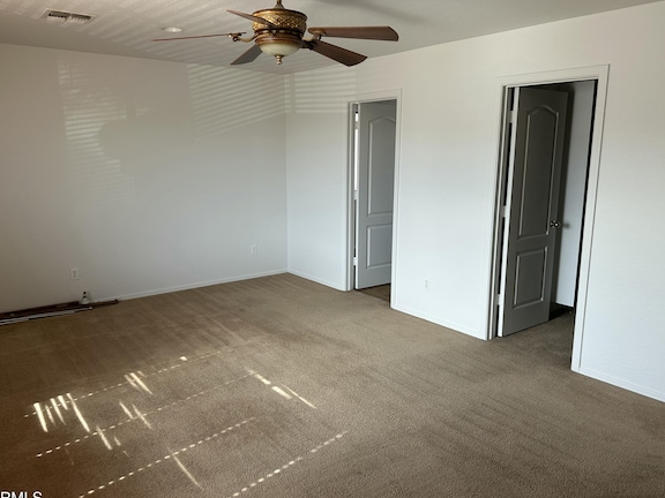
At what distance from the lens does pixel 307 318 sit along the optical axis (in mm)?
4846

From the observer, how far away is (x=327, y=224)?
5.93m

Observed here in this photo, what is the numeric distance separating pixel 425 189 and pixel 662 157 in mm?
1913

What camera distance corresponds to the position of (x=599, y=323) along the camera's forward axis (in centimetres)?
359

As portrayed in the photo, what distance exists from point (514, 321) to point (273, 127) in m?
3.59

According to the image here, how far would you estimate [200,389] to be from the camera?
3395 millimetres

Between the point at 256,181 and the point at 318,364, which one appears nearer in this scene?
the point at 318,364

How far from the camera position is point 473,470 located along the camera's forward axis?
2583 mm

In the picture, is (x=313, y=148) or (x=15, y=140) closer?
(x=15, y=140)

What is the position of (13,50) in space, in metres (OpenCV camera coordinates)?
(-2.84, -1.77, 4.43)

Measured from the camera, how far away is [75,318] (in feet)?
15.6

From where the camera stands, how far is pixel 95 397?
10.7ft

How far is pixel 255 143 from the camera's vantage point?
20.0 ft

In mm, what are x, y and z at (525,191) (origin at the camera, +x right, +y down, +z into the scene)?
(1613, -477, 4275)

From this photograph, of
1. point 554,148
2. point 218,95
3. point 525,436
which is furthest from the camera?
point 218,95

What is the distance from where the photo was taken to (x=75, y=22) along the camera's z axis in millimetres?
3614

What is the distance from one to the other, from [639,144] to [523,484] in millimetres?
2193

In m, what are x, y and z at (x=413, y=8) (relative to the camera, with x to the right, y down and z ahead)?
(0.51, -1.52, 3.21)

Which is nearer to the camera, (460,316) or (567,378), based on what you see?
(567,378)

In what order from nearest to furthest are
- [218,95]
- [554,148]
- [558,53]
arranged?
[558,53]
[554,148]
[218,95]

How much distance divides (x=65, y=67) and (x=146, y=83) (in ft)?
2.51

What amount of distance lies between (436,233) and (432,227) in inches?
2.8

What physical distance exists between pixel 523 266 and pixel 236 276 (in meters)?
3.36
